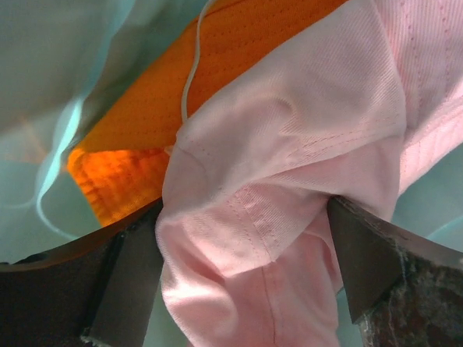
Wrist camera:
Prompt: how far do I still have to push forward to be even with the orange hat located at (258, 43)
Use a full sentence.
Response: Only counting the approach direction, the orange hat located at (258, 43) is forward of the fingertip plane by 3.9cm.

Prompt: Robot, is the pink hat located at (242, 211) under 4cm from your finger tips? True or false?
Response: True

